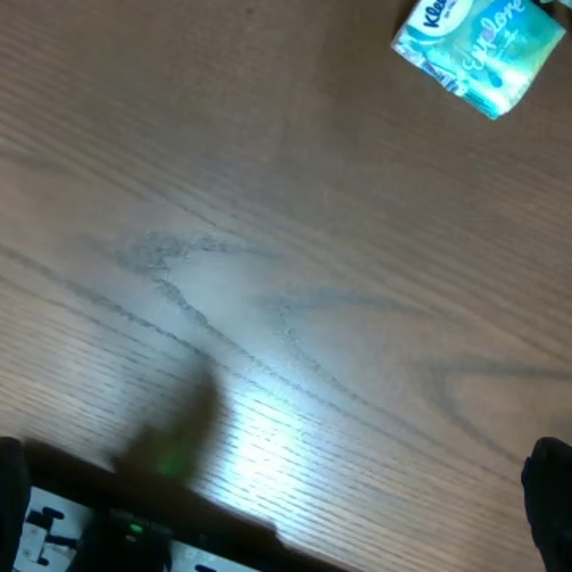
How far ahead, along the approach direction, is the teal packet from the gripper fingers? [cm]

About 22.6 cm, forward only.

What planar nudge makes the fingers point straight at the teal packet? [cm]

You'd go 11.1 cm right and 7.0 cm up.

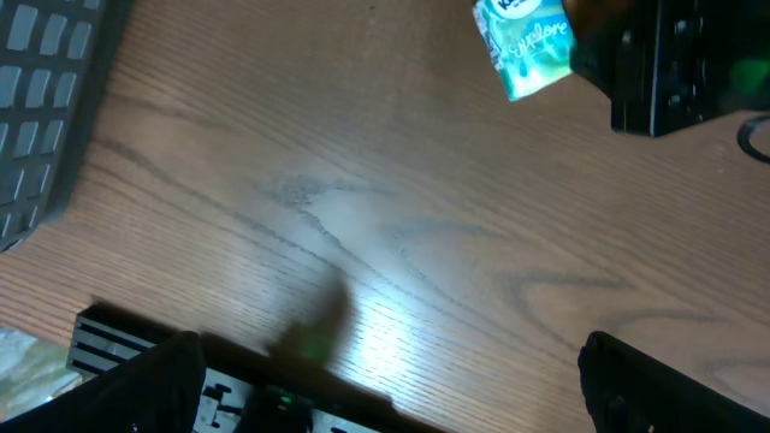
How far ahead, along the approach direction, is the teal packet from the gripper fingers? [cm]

About 22.9 cm, forward only.

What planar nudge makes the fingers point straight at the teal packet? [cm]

You'd go 9.6 cm right and 7.1 cm up.

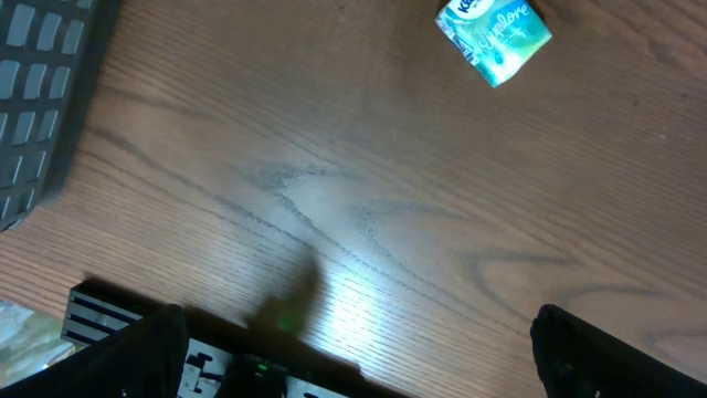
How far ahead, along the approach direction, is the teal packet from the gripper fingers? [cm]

About 22.6 cm, forward only.

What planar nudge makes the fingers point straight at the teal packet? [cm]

You'd go 10.8 cm right and 6.8 cm up.

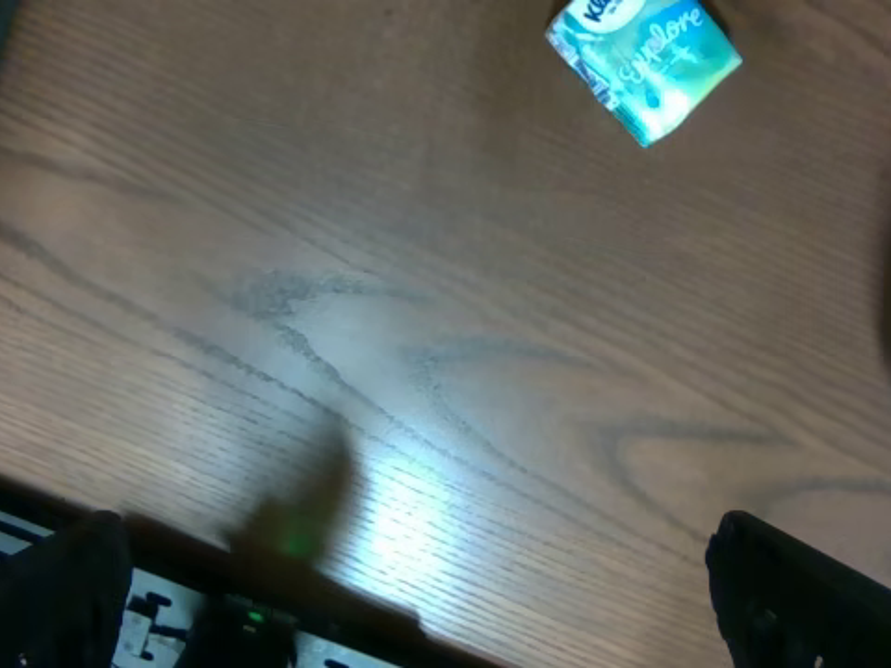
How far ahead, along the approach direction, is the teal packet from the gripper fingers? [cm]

About 22.6 cm, forward only.

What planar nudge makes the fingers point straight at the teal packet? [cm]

You'd go 10.7 cm right and 6.8 cm up.

